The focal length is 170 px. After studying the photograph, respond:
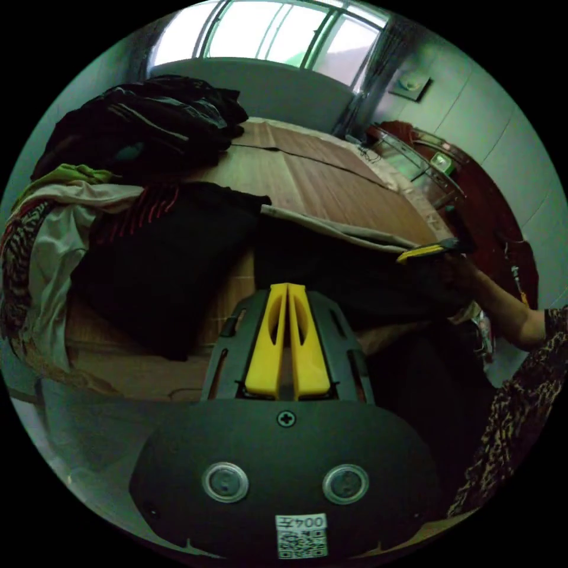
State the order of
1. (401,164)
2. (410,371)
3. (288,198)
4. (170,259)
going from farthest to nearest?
(401,164), (288,198), (410,371), (170,259)

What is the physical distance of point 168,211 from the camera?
31.9cm

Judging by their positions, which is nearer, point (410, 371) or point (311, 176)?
point (410, 371)

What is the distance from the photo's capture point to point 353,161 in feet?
3.54

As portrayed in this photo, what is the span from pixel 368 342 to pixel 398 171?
189.1cm

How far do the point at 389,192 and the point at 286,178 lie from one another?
897mm

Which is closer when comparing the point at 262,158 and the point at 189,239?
the point at 189,239

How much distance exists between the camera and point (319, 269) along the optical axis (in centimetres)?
36.7

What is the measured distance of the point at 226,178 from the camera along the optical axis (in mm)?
480

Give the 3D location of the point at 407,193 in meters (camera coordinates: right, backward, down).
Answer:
(1.091, -1.104, -0.860)

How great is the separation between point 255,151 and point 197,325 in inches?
32.80

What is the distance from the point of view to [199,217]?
0.33m

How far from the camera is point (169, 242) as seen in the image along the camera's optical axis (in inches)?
10.72

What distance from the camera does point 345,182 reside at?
2.427 feet

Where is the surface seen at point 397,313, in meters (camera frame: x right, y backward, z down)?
(0.291, -0.375, 0.062)

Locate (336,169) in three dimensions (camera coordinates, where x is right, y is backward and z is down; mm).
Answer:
(296, -808, -705)

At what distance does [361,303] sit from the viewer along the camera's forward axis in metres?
0.35

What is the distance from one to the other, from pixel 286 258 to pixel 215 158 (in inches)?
21.80

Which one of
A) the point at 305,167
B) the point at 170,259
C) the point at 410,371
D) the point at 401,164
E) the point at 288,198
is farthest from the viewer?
the point at 401,164

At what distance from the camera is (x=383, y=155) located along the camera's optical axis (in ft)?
4.66

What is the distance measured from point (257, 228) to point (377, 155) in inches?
82.97

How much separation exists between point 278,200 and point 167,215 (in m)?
0.33

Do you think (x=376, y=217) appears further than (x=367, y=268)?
Yes
